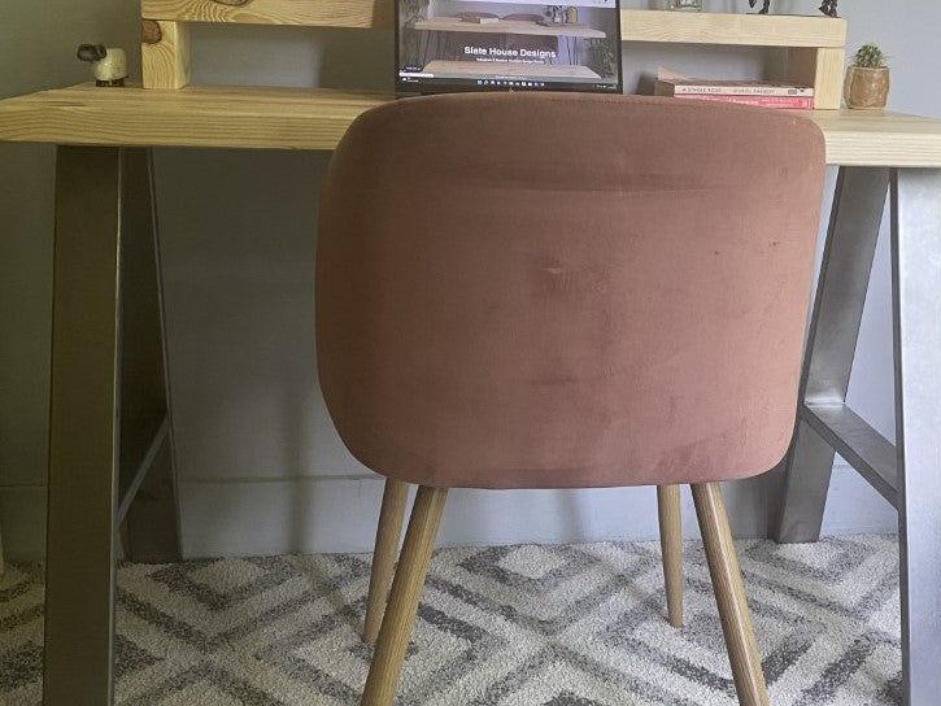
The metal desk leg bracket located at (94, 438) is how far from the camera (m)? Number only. 1.89
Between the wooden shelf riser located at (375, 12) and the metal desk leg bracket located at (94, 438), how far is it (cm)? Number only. 67
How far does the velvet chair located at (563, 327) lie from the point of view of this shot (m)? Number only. 1.65
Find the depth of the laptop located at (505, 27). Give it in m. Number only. 2.12
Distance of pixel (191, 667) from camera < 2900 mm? Yes
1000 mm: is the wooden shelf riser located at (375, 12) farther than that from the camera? Yes
